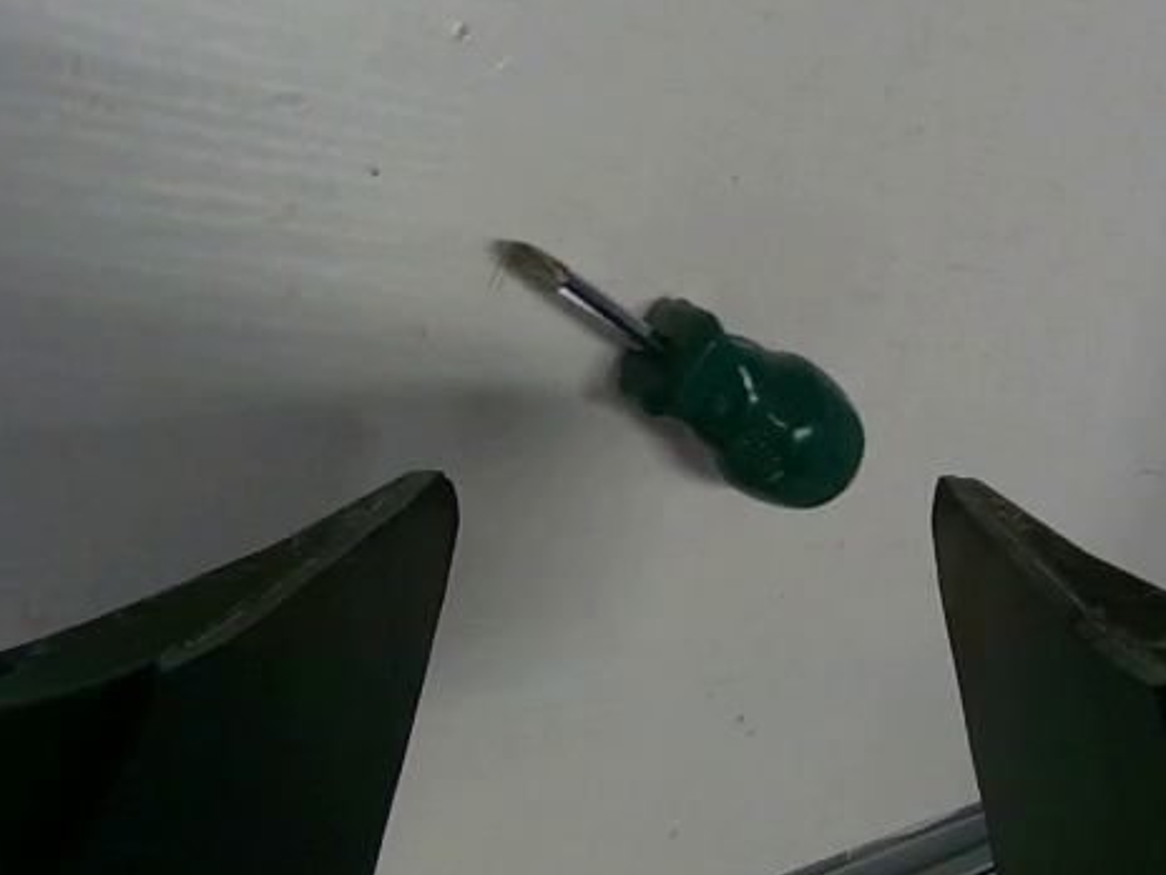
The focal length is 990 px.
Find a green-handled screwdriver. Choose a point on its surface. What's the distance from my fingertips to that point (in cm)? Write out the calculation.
Where the fingertips would meet: pixel (689, 498), depth: about 14.9 cm
Green-handled screwdriver: pixel (780, 428), depth: about 21.5 cm
Ahead = object depth - fingertip depth = 21.5 - 14.9 = 6.6 cm
Right of the fingertips: about 1.7 cm
Down from the fingertips: about -0.8 cm
Straight-line distance = sqrt(ahead^2 + right^2 + down^2) = sqrt(6.6^2 + 1.7^2 + (-0.8)^2) = 6.9 cm
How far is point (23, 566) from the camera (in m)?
0.161
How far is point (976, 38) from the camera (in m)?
0.245
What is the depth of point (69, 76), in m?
0.140
